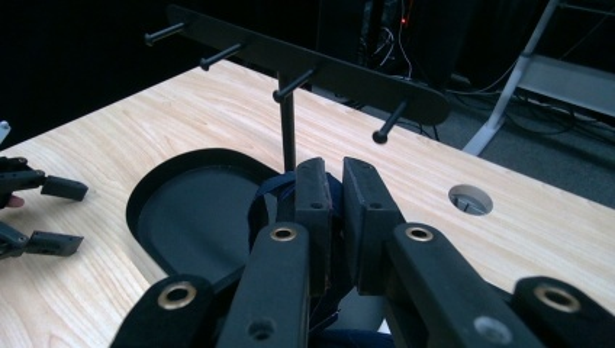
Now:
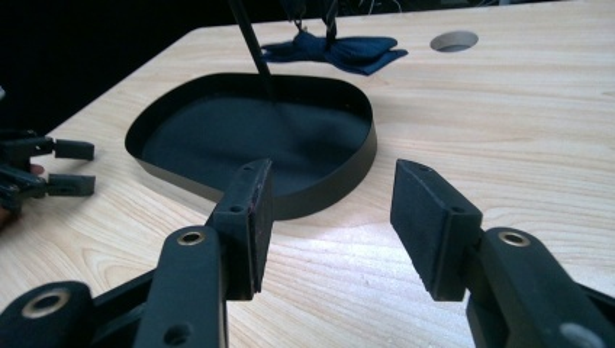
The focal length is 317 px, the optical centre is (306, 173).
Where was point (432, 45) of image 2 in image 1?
[450, 195]
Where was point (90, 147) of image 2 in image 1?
[83, 189]
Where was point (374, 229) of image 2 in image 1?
out of view
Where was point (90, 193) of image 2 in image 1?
[72, 253]
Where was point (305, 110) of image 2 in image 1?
hidden
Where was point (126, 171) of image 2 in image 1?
[118, 235]
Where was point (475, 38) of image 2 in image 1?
[490, 204]
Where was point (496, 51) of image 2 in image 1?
[507, 231]
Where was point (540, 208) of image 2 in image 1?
out of view
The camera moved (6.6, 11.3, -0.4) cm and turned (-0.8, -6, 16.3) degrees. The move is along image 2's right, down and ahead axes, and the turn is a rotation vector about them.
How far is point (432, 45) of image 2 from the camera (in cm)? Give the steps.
In image 1: (450, 195)
Lens distortion: small
With the camera's turn undone = (450, 195) rotated by (0.8, 6, -16.3) degrees = (492, 143)
Parallax in y = 143 - 45 = 98 px
Pixels from centre = 143 - 173 = -30 px
Depth = (focal length * move down - pixels from centre * move ahead) / parallax = (317 * 11.3 - (-30) * (-0.4)) / 98 = (3582.1 - 12) / 98 = 3570.1 / 98 = 36.4 cm
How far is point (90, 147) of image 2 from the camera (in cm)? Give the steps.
In image 1: (83, 189)
Lens distortion: small
With the camera's turn undone = (83, 189) rotated by (0.8, 6, -16.3) degrees = (141, 237)
Parallax in y = 237 - 147 = 90 px
Pixels from centre = 237 - 173 = 64 px
Depth = (focal length * move down - pixels from centre * move ahead) / parallax = (317 * 11.3 - 64 * (-0.4)) / 90 = (3582.1 - (-25.6)) / 90 = 3607.7 / 90 = 40.1 cm
